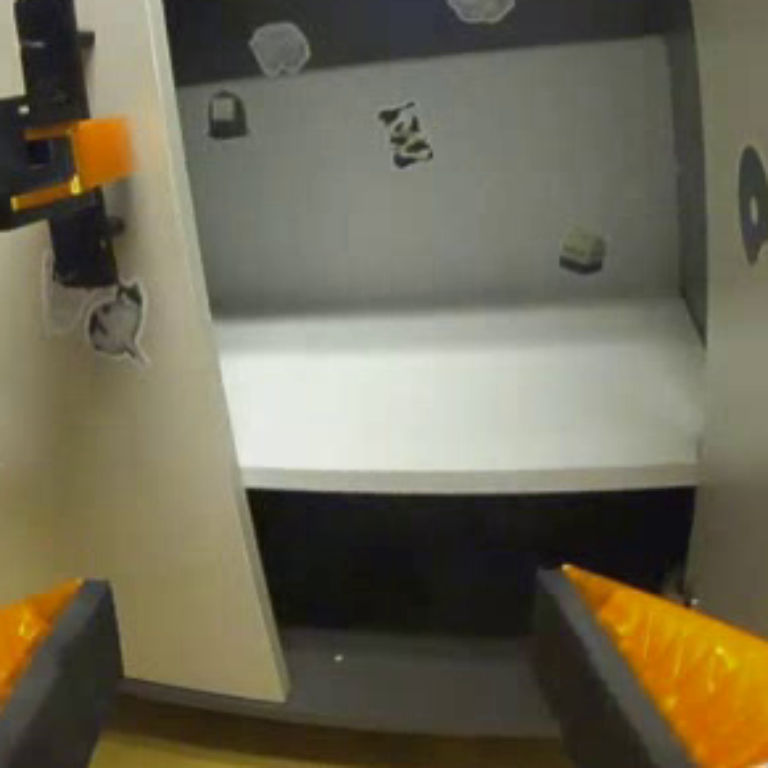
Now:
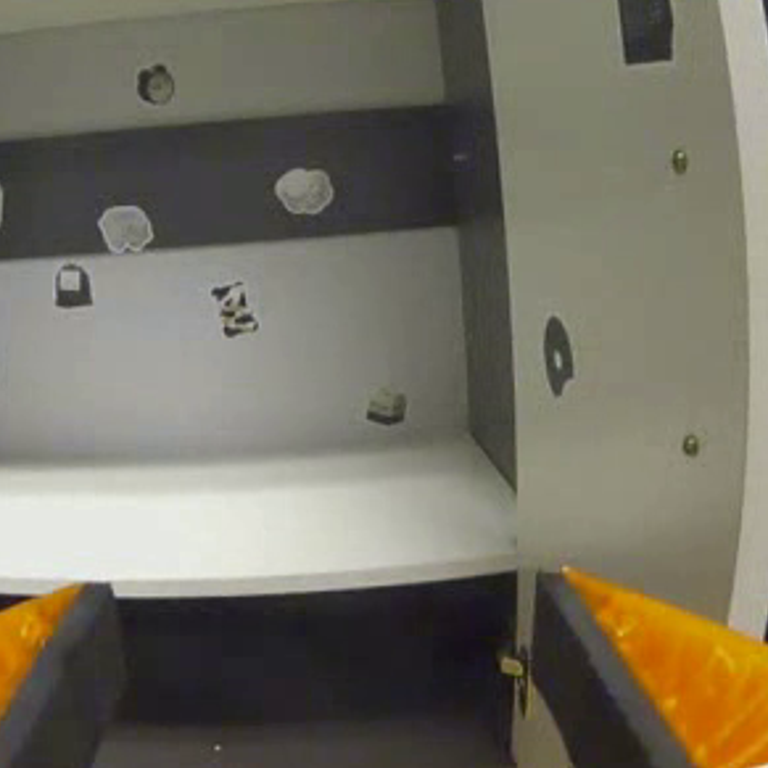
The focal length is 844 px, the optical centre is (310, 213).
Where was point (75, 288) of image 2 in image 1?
[228, 118]
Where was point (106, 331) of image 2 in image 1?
[264, 164]
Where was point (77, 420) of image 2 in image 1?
[234, 266]
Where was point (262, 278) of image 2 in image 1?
[437, 98]
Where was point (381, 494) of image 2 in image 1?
[564, 368]
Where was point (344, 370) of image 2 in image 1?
[535, 207]
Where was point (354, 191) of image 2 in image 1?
out of view
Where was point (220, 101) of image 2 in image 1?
out of view
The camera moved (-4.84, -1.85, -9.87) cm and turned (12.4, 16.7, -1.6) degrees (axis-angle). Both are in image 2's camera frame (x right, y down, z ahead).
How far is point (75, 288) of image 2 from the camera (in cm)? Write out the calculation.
In image 1: (228, 118)
Lens distortion: too large to triangulate
Estimated depth ≈ 75.7 cm
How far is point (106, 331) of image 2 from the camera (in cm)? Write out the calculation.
In image 1: (264, 164)
Lens distortion: too large to triangulate
Estimated depth ≈ 75.7 cm
